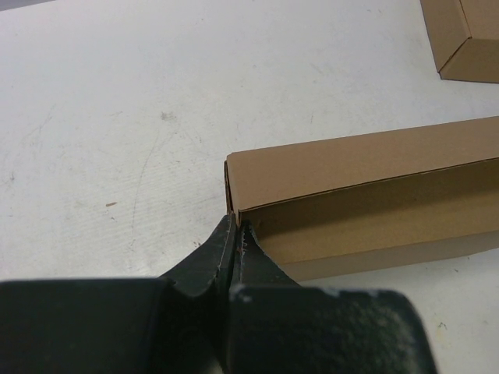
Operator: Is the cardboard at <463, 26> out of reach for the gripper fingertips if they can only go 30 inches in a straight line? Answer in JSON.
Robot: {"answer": false}
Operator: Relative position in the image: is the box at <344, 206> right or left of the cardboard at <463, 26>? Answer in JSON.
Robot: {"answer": "left"}
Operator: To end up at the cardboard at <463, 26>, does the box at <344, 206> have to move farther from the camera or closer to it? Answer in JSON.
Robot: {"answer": "farther"}
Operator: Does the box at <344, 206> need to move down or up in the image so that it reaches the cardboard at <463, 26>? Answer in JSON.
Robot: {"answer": "up"}
